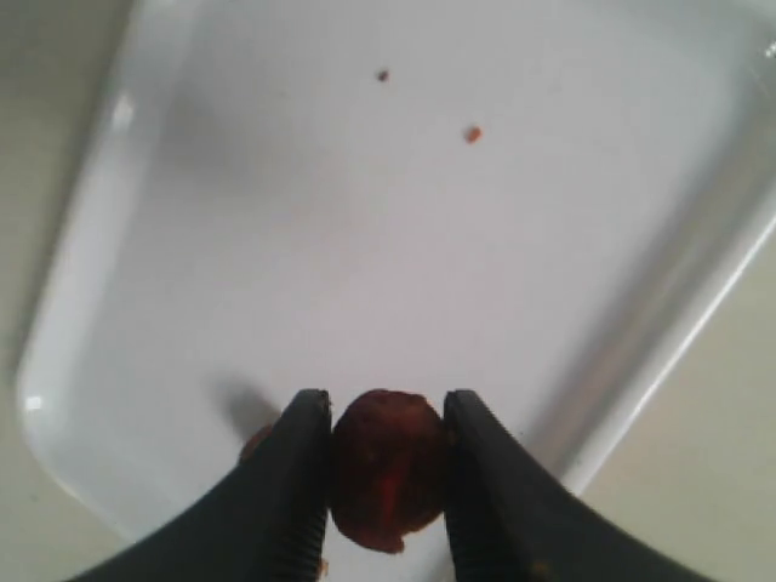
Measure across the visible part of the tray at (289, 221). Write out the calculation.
Physical span ≈ 23.0 cm
Edge pixels: (52, 269), (741, 269)
Span in pixels = 741 − 52 = 689 px
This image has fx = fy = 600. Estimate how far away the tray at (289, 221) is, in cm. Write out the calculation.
Distance from the camera = focal length × physical span ÷ span in pixels = 600 × 23.0 ÷ 689 = 20.0 cm
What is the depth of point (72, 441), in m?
0.248
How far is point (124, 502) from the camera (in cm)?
24.1
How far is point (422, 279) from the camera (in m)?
0.184
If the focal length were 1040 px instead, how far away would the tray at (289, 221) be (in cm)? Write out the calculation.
Distance from the camera = focal length × physical span ÷ span in pixels = 1040 × 23.0 ÷ 689 = 34.7 cm
